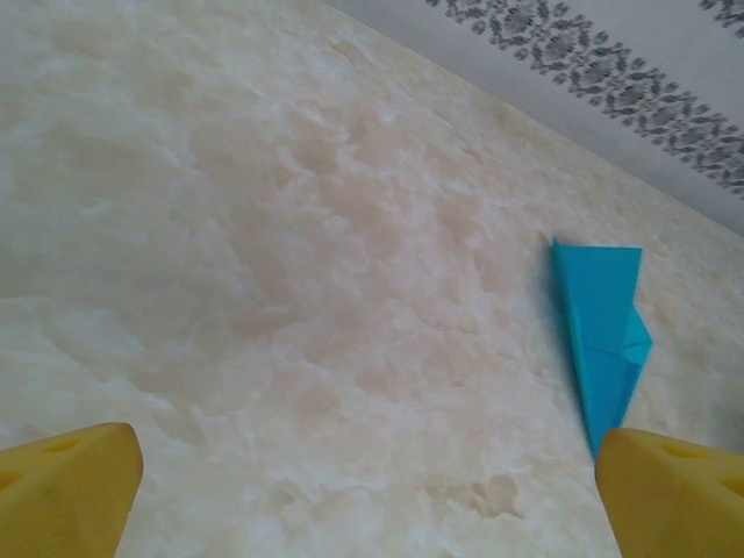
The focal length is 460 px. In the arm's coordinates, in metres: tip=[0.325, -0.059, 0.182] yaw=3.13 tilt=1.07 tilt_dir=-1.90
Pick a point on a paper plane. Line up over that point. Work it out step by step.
Paper plane: pixel (598, 278)
Where the gripper would land: (196, 503)
Offset right in the picture ≈ 0.295 m
Offset up in the picture ≈ 0.185 m
Picture right, in the arm's axes = (cos(yaw), sin(yaw)) = (cos(3.13), sin(3.13)) = (-1.000, 0.012)
Picture up, in the arm's axes = (-sin(yaw), cos(yaw)) = (-0.012, -1.000)
Move = offset right × picture right + offset up × picture up = 0.295 × (-1.000, 0.012) + 0.185 × (-0.012, -1.000) = (-0.297, -0.181) m
New position = tip + move = (0.325, -0.059) + (-0.297, -0.181) = (0.028, -0.240) m
Distance to move = √((-0.297)² + (-0.181)²) = 0.348 m
Lined up before moving (within 0.02 m)? 0.348 ≥ 0.02, so no
